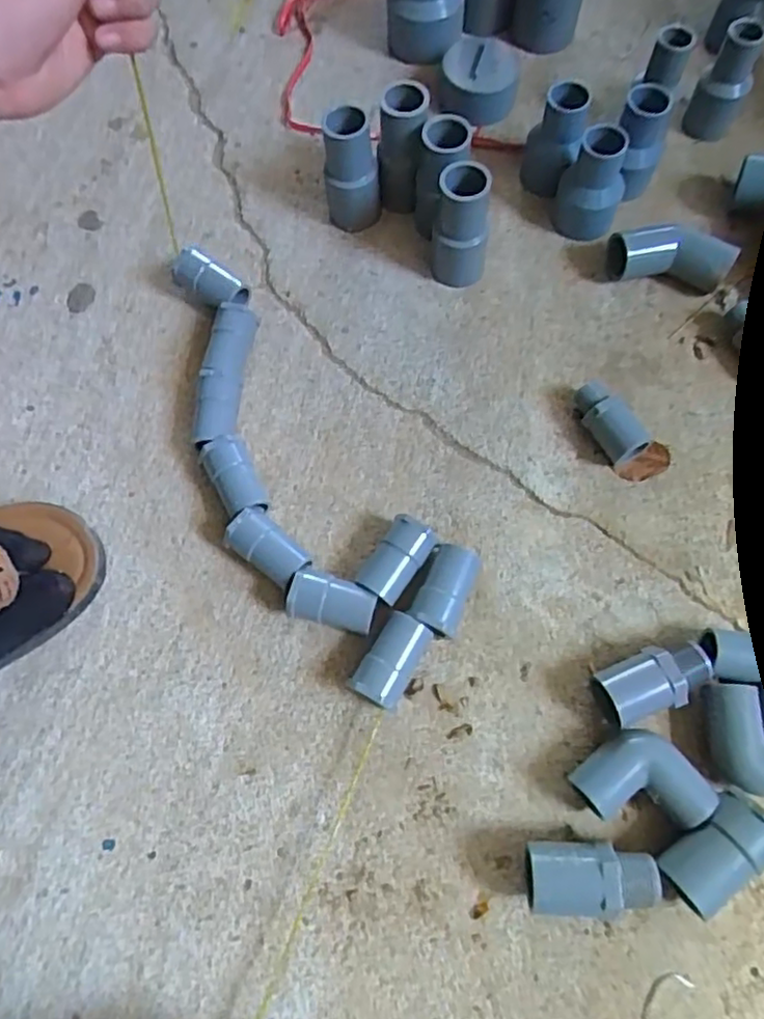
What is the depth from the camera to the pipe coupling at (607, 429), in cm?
44.0
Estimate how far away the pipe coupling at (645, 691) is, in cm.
37.9
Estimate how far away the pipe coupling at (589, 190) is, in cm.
48.4
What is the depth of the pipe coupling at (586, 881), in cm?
34.6
